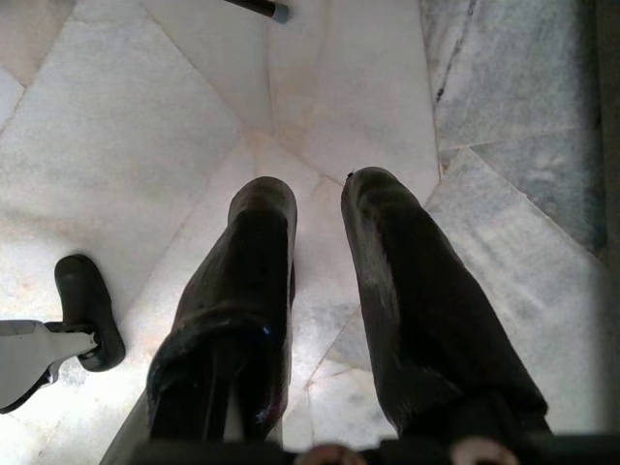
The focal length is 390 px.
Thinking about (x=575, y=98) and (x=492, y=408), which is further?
(x=575, y=98)

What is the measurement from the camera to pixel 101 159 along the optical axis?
61.9 cm

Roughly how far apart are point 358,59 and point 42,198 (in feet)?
1.807

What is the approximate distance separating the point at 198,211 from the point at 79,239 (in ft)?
0.643

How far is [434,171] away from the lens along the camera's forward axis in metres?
0.628

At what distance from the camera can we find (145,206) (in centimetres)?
62.3

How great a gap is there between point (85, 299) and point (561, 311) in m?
0.779

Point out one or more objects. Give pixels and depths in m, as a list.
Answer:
- tiled floor (126,126): 0.616 m

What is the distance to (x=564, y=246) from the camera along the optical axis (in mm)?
646

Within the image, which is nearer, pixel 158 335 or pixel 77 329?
pixel 77 329

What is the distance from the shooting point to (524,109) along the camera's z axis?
24.61 inches

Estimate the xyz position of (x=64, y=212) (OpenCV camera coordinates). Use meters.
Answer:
(-0.392, -0.026, 0.624)

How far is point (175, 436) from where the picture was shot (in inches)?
2.80

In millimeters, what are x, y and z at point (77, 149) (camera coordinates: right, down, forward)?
(-369, -126, 618)

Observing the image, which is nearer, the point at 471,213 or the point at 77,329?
the point at 77,329

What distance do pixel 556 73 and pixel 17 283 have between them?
0.933 m

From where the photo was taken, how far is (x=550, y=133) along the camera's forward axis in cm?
62.8

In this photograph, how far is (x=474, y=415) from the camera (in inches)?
3.07
